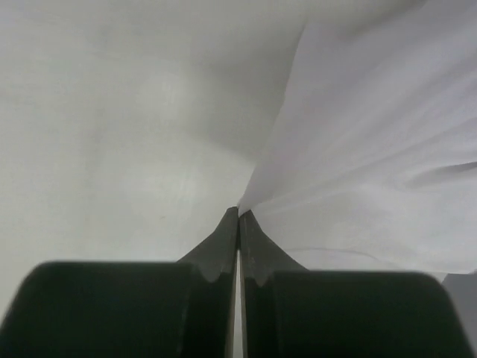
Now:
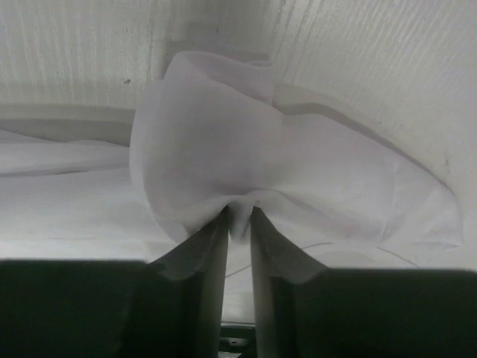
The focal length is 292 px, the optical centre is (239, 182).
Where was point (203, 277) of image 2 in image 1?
on the gripper
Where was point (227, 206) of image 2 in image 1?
moved
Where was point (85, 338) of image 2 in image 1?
on the gripper
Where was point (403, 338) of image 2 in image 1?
on the gripper
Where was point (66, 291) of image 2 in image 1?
on the gripper
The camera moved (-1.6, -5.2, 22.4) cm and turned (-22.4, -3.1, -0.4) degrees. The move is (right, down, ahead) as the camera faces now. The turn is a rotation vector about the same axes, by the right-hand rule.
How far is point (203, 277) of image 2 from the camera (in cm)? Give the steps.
In image 1: it moves with the camera, so can't triangulate
Depth by eye ≈ 6.4 cm
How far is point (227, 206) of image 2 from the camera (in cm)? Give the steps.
In image 1: it moved, so can't triangulate
Depth by eye ≈ 14.1 cm
